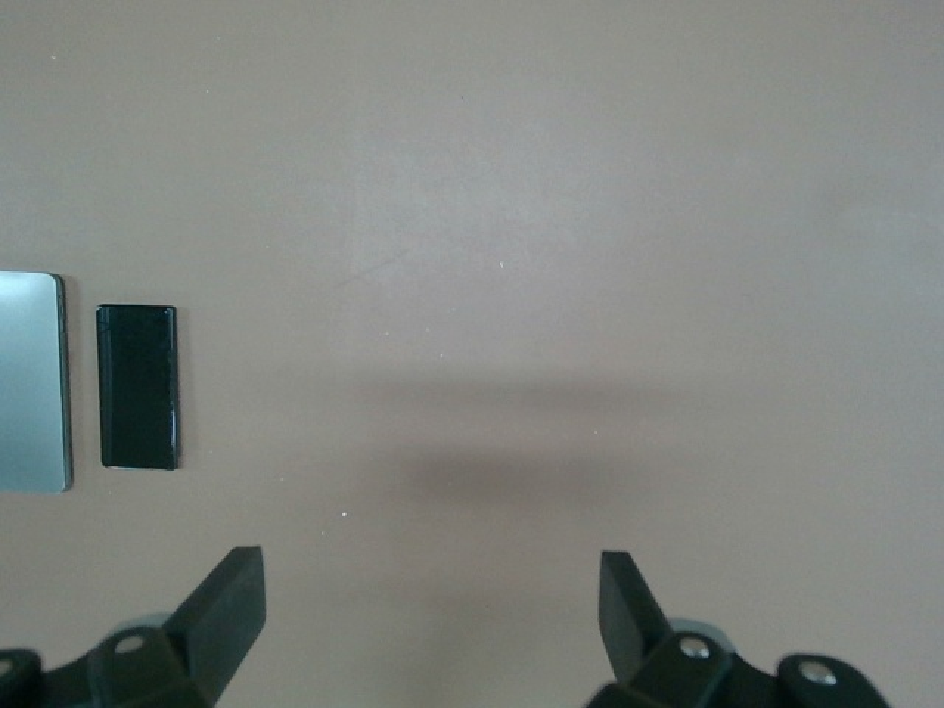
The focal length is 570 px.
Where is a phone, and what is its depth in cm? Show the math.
Pixel: (139, 404)
Opposite edges: (135, 306), (141, 468)
Span in pixels = √((141 − 135)² + (468 − 306)²) = 162 px
Physical span ≈ 15.6 cm
Depth = focal length × physical span / span in pixels = 570 × 15.6 / 162 = 54.9 cm
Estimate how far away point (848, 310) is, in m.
0.528
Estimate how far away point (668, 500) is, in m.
0.552
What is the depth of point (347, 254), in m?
0.526
